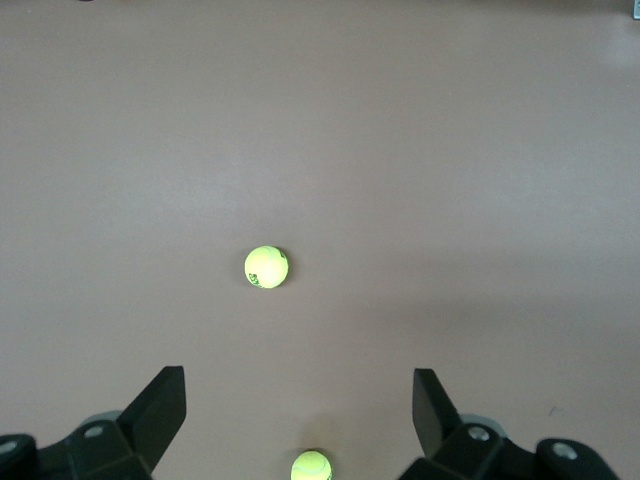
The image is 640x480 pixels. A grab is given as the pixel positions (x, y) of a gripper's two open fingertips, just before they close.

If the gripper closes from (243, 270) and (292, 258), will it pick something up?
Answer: Yes

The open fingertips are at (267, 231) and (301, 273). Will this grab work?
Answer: No

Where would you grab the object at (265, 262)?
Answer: [[250, 245], [285, 286]]

